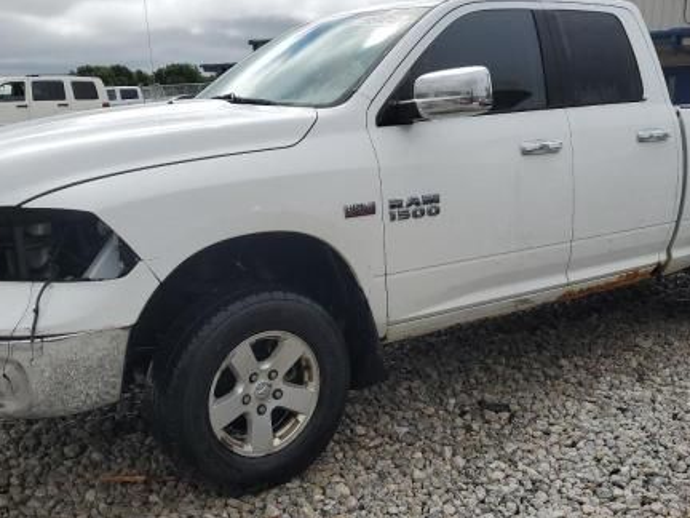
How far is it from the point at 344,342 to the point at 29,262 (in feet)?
4.03

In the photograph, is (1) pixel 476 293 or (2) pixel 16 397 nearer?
(2) pixel 16 397

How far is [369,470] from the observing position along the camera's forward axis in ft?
10.9

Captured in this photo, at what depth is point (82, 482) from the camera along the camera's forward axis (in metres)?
3.28

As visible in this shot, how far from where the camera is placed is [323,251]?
3145 millimetres

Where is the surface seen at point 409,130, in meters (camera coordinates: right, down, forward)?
(0.28, -0.55, 3.27)

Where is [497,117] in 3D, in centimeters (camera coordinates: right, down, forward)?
(71, -66, 356)

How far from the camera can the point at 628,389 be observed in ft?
13.4

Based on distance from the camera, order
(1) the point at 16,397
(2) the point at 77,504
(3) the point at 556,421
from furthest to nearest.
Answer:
1. (3) the point at 556,421
2. (2) the point at 77,504
3. (1) the point at 16,397

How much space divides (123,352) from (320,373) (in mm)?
784

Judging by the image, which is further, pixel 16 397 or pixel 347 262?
pixel 347 262

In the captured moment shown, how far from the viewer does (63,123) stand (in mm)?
3235

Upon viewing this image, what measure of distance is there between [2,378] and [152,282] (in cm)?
57

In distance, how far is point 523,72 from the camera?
12.3ft

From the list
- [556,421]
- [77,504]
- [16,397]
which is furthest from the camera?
[556,421]

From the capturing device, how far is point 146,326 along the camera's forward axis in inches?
117

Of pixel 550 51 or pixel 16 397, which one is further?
pixel 550 51

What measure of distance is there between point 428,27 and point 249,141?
105 centimetres

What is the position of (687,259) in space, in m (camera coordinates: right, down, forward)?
(2.01, 0.00, 4.44)

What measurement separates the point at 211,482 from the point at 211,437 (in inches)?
8.5

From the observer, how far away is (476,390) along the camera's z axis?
4.10 metres

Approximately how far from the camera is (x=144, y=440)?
142 inches

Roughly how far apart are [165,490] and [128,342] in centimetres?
80
